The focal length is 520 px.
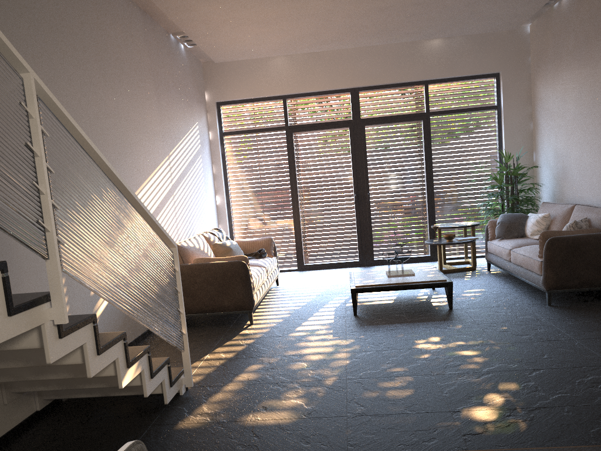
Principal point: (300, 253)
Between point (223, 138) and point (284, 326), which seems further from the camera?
point (223, 138)

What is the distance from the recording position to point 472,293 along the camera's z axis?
237 inches

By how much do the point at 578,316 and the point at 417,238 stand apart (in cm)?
407

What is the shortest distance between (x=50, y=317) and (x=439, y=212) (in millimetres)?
7329

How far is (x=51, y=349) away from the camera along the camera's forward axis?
2.12 metres

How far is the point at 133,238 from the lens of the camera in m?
2.88

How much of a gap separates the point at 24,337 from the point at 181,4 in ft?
14.9

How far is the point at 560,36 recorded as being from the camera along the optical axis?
6.91m

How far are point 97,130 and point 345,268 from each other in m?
4.97

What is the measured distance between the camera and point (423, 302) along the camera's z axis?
19.0 ft

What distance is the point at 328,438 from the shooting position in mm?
2831

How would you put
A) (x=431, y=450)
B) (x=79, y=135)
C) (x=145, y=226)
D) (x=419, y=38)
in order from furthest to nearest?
(x=419, y=38) → (x=145, y=226) → (x=431, y=450) → (x=79, y=135)

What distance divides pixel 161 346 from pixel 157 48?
145 inches

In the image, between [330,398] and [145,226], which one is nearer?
[145,226]

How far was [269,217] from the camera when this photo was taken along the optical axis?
29.0ft

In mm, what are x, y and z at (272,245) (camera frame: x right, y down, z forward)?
(-403, -118, 7363)

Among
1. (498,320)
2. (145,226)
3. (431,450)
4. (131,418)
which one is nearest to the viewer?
(431,450)

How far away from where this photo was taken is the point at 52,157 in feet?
7.00

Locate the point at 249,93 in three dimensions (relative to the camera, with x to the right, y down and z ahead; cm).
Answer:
(-82, -260, 842)

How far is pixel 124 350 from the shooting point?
9.13 feet

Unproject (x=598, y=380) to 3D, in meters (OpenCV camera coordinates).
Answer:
(1.88, 0.80, 3.28)

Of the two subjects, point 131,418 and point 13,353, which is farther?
point 131,418

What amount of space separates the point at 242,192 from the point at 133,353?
607 cm
